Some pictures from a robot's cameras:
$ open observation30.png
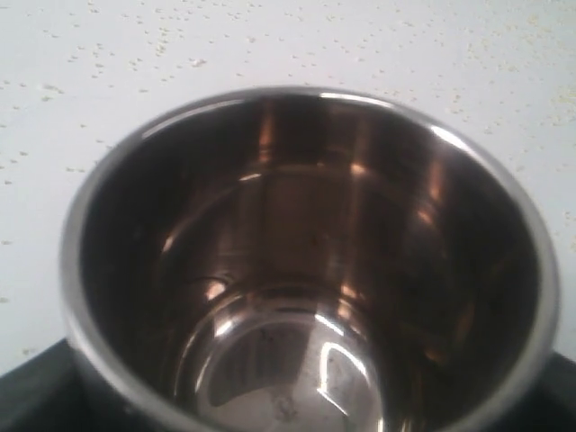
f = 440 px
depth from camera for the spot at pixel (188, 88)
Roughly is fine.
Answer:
Maybe 9 inches.
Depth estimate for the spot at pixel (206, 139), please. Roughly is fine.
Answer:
Roughly 4 inches.
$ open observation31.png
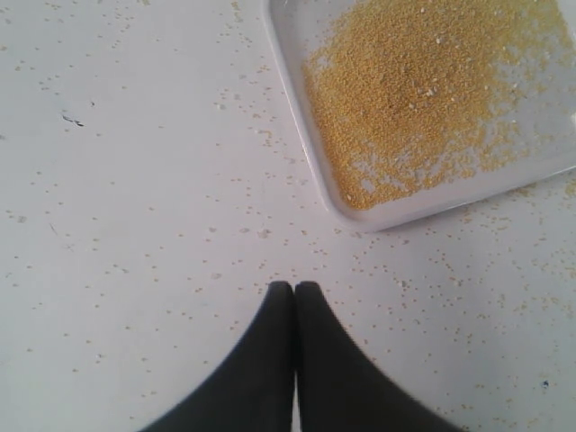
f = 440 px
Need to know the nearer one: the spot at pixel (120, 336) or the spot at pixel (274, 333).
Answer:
The spot at pixel (274, 333).
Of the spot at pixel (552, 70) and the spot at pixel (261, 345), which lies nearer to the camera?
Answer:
The spot at pixel (261, 345) is closest.
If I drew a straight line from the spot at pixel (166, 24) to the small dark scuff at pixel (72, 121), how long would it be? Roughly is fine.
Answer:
Roughly 4 inches in a straight line.
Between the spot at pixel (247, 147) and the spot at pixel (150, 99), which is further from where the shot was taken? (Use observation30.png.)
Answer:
The spot at pixel (150, 99), by depth.
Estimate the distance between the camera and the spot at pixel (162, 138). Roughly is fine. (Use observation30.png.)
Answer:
It's about 4 inches away.
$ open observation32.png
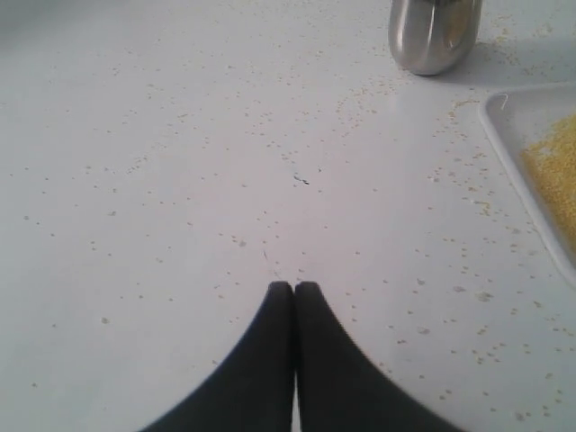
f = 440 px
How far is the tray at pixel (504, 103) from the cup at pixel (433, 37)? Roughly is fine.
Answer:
approx 3 inches
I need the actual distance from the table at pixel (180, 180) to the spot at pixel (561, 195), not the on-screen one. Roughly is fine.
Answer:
About 10 inches, straight-line.
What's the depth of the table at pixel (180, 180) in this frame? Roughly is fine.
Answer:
13 inches, roughly.
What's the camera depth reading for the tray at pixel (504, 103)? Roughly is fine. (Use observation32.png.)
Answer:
14 inches.
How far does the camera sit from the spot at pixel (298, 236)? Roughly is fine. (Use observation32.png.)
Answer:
11 inches or so.
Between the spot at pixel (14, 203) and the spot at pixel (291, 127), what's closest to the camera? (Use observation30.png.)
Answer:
The spot at pixel (291, 127) is in front.
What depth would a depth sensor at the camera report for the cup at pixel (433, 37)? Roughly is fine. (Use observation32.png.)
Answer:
Close to 15 inches.
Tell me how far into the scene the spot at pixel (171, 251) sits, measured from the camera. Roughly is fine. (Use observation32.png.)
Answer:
The spot at pixel (171, 251) sits about 11 inches away.
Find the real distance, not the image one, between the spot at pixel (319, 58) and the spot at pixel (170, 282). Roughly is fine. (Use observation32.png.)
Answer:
10 inches
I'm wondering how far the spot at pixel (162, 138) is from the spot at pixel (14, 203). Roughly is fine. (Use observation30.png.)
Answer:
~4 inches
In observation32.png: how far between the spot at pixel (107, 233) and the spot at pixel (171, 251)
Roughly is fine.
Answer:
approx 2 inches
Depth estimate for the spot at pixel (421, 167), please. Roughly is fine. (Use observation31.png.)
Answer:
It's roughly 13 inches from the lens.
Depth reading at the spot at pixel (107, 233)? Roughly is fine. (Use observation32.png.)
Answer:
About 12 inches.
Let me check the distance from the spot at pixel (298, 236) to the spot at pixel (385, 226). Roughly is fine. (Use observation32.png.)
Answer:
Looks like 2 inches.
